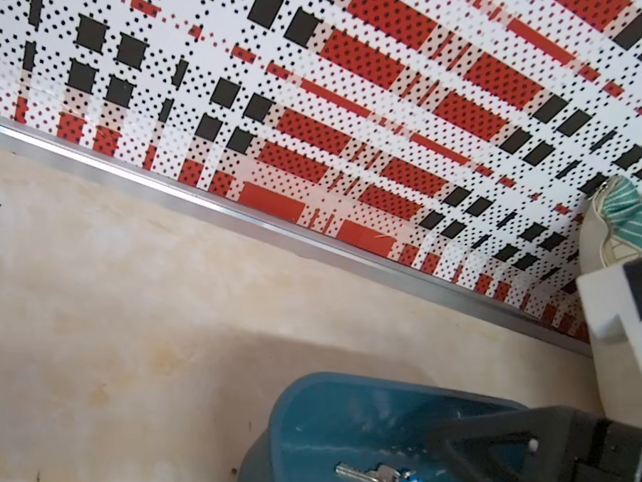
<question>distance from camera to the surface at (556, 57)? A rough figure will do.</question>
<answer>about 44 cm</answer>
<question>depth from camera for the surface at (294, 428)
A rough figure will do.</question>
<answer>about 28 cm</answer>
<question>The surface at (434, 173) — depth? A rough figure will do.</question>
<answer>about 51 cm</answer>
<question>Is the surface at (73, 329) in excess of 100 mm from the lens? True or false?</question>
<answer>true</answer>
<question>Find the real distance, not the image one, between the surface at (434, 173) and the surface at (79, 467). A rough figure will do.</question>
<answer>about 40 cm</answer>
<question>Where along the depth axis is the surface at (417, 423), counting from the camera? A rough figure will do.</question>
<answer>about 32 cm</answer>
